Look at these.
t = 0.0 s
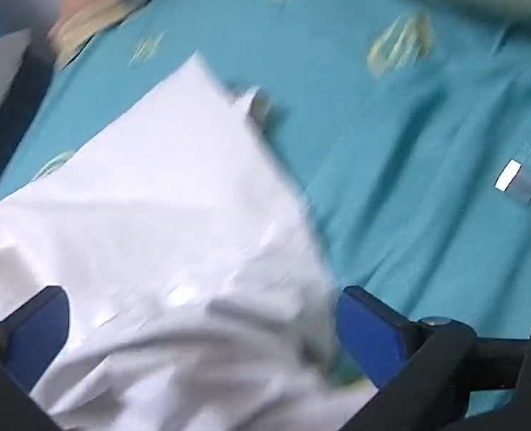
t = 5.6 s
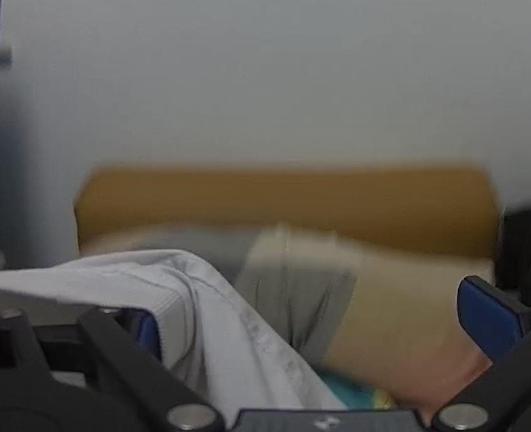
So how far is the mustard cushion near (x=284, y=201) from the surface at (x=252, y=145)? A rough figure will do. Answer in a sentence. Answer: The distance from the mustard cushion near (x=284, y=201) to the surface at (x=252, y=145) is 17cm.
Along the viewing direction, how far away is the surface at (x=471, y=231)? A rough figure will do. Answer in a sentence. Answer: The surface at (x=471, y=231) is at a depth of 83cm.
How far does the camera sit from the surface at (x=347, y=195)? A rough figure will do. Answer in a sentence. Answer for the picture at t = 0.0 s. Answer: The z-distance from the camera to the surface at (x=347, y=195) is 32cm.
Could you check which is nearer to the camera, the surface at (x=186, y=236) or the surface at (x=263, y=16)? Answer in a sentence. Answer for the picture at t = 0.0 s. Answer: Between the surface at (x=186, y=236) and the surface at (x=263, y=16), the one that comes first in depth is the surface at (x=186, y=236).
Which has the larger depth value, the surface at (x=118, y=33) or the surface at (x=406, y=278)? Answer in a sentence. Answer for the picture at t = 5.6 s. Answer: Between the surface at (x=406, y=278) and the surface at (x=118, y=33), the one that lies farther from the camera is the surface at (x=118, y=33).
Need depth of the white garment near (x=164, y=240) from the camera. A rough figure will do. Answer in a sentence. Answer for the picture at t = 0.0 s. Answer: Seen from the camera, the white garment near (x=164, y=240) lies at a depth of 34cm.
